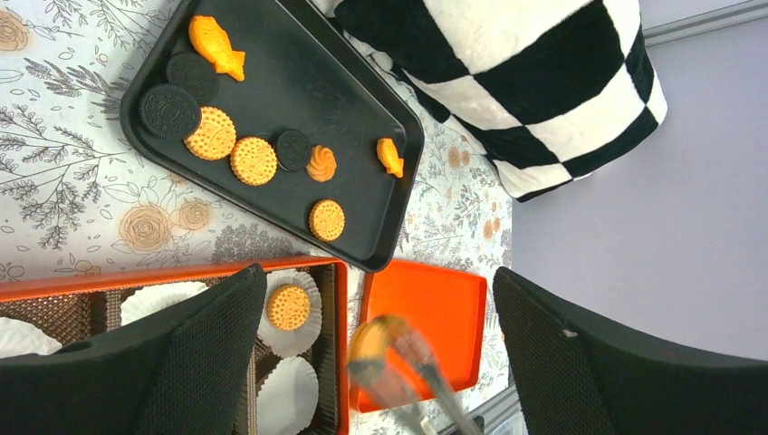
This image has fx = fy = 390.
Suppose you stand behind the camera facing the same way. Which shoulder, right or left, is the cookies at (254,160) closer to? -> Left.
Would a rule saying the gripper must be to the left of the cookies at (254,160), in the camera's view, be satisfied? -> No.
